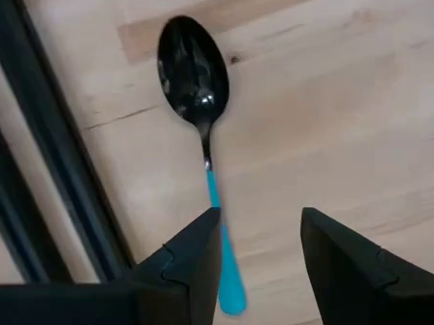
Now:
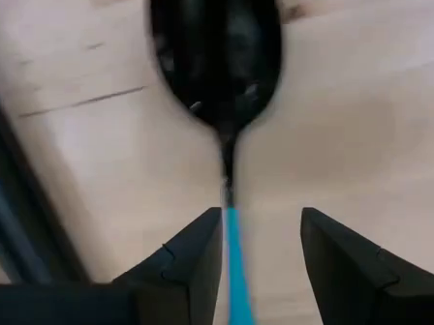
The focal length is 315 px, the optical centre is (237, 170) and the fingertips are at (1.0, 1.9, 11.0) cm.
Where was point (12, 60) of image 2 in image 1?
[84, 97]
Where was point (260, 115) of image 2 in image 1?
[221, 115]
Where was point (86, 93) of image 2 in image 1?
[124, 112]
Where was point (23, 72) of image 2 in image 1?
[90, 103]
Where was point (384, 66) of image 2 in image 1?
[295, 78]
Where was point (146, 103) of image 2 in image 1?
[158, 115]
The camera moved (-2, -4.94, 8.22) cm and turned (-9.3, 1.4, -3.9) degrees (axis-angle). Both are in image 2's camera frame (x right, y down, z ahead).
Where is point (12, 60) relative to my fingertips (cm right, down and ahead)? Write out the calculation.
In image 1: (84, 97)
Lens distortion: small
With the camera's turn undone = (84, 97) rotated by (9.3, -1.4, 3.9) degrees = (73, 28)
Shift in x = 73 - 12 = 61 px
Pixels from centre = 73 - 237 = -164 px
Depth = (focal length * move right - pixels from centre * move ahead) / shift = (315 * (-2) - (-164) * 8.22) / 61 = (-630 - (-1348.08)) / 61 = 718.08 / 61 = 11.8 cm
Right of the camera: about -8.6 cm
Down from the camera: about -4.2 cm
Offset = (right, down, depth) - fingertips = (-8.6, -4.2, 11.8) - (1.0, 1.9, 11.0) = (-9.6, -6.1, 0.8) cm
Between the fingers? no
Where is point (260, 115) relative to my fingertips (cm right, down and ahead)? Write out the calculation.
In image 1: (221, 115)
Lens distortion: small
With the camera's turn undone = (221, 115) rotated by (9.3, -1.4, 3.9) degrees = (218, 59)
Shift in y = 59 - 115 = -56 px
Pixels from centre = 59 - 170 = -111 px
Depth = (focal length * move down - pixels from centre * move ahead) / shift = (315 * (-4.94) - (-111) * 8.22) / (-56) = (-1556.1 - (-912.42)) / (-56) = -643.68 / (-56) = 11.5 cm
Right of the camera = (x - centre x) * depth / focal length = (260 - 237) * 11.5 / 315 = 0.8 cm
Down from the camera = (y - centre y) * depth / focal length = (115 - 170) * 11.5 / 315 = -2.0 cm
Offset = (right, down, depth) - fingertips = (0.8, -2.0, 11.5) - (1.0, 1.9, 11.0) = (-0.2, -3.9, 0.5) cm
Between the fingers? no
